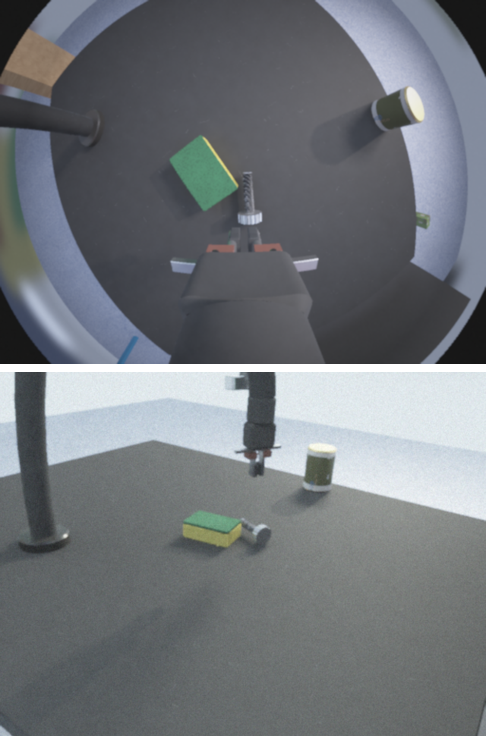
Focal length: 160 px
1. Checking: how far is the can at pixel [398, 109] from my camera right now (centimetres)?
18.4
2. When you look at this picture and think about how far things are from the camera, which would you say is nearer, the point at [418, 133] or the point at [364, 112]?
point at [364, 112]
3. How far away from the viewer does the sponge at pixel [204, 173] sit (centimetres)?
23.9
4. Estimate the distance between the camera and the bolt at pixel [249, 212]. Report lengths in centimetres.
25.3
5. Could you estimate how far the point at [117, 148] is from the camera (centimetres)?
26.8
